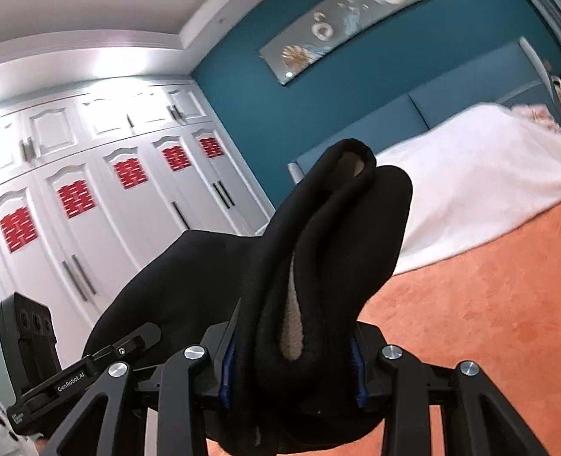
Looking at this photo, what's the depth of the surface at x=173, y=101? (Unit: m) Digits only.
1.91
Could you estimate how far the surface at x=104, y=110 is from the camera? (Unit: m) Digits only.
1.38
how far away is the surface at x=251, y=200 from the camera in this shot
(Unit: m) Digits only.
2.17
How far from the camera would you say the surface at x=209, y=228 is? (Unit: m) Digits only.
1.75
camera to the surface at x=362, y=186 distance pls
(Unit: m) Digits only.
0.11
